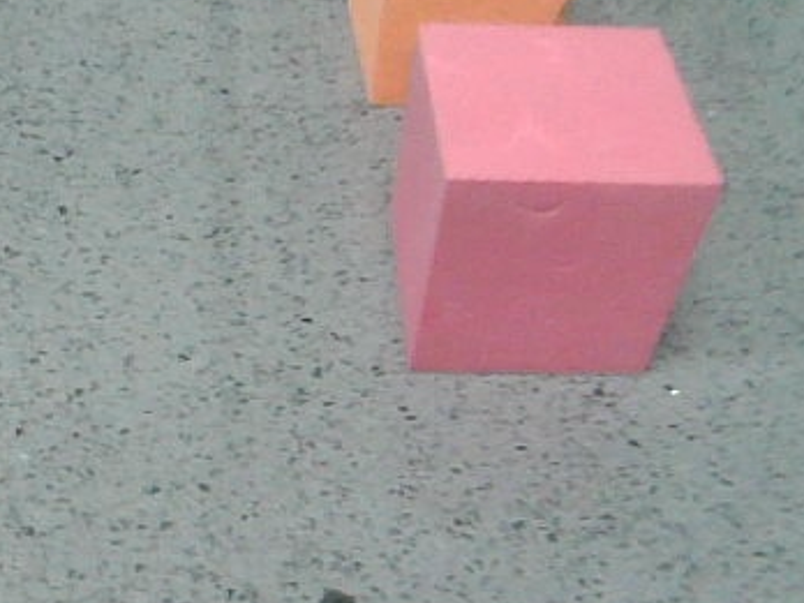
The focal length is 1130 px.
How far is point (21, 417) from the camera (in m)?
0.264
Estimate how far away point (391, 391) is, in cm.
27.5
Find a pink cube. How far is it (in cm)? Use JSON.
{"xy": [560, 174], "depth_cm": 23.6}
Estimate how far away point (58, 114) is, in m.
0.339
